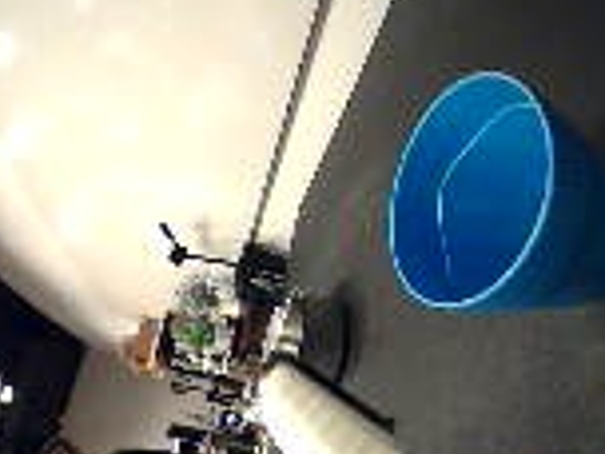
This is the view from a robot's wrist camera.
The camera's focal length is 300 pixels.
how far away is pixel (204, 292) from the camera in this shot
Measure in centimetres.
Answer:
Estimated at 174.5 centimetres.
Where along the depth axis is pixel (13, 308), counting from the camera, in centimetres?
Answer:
Close to 311.5 centimetres.
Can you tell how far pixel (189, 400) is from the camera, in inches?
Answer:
Somewhere near 195.3 inches.
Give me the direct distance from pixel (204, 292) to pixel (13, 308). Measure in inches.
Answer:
~152.9 inches
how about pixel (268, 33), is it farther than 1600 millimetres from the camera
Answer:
no
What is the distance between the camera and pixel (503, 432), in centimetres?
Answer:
Close to 17.0 centimetres.
